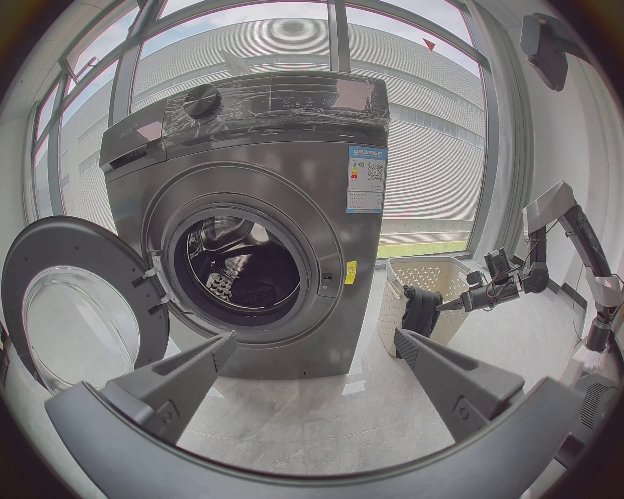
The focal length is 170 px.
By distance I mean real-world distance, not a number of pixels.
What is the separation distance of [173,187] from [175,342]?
0.485 metres

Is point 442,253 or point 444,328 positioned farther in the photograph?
point 442,253

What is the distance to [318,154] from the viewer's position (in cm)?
23.7

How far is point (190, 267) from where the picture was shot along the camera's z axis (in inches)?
15.22

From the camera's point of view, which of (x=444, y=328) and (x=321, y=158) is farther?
(x=444, y=328)

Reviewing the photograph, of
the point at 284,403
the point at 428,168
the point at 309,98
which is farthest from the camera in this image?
the point at 428,168

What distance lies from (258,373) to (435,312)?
0.609 metres

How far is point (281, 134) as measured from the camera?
0.717 ft

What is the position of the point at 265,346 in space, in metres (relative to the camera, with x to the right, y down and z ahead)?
(-0.131, 0.274, 0.424)

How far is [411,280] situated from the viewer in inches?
27.43

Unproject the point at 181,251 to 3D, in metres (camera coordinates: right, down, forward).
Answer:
(-0.298, 0.006, 0.326)

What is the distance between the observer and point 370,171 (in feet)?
0.830

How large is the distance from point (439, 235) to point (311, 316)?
147.1cm

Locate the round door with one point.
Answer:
[71,298]

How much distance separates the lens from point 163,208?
0.835ft

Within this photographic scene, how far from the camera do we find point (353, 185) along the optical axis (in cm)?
26.0

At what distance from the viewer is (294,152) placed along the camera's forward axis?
0.764ft

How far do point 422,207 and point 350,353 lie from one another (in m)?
1.172
